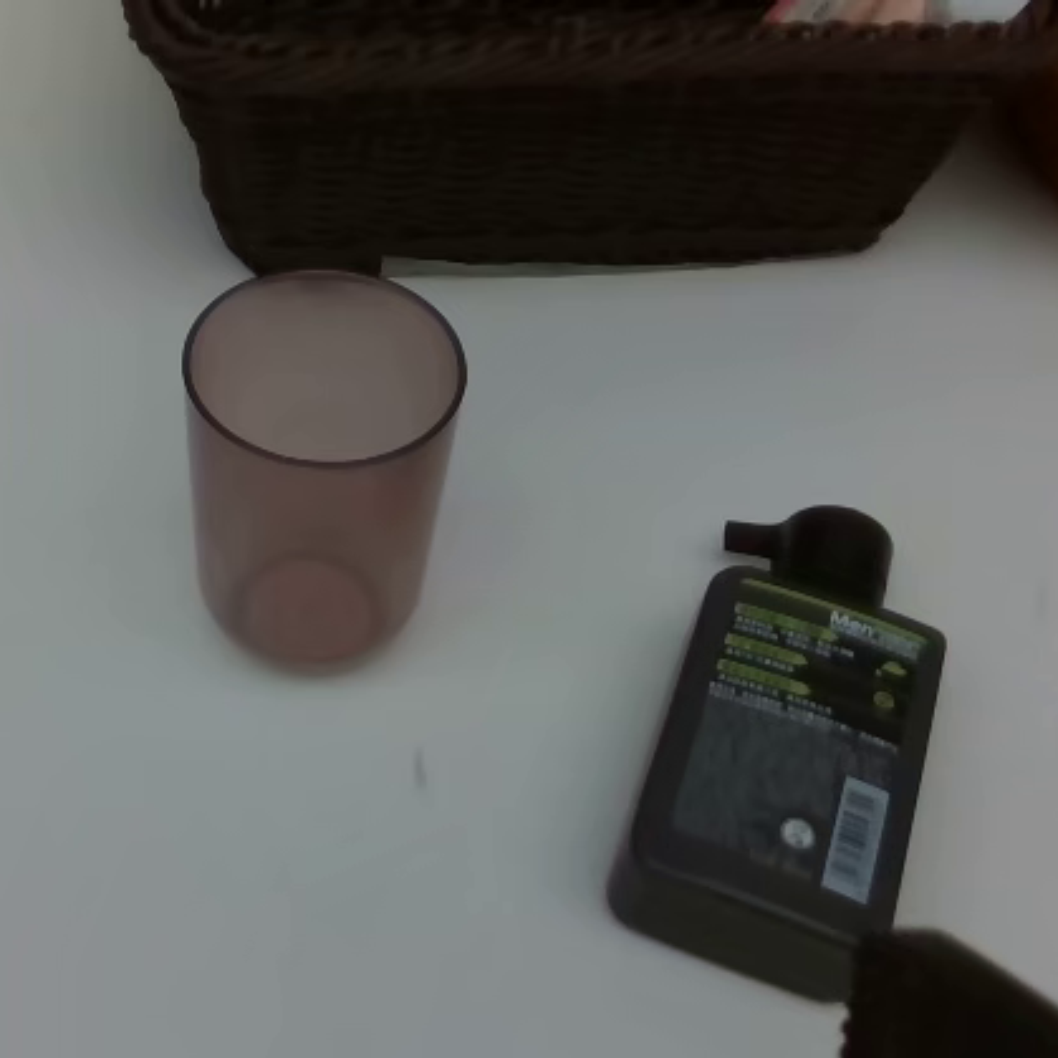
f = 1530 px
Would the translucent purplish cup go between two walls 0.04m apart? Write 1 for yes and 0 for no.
0

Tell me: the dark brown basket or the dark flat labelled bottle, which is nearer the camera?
dark flat labelled bottle

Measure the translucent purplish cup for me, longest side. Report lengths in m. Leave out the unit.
0.109

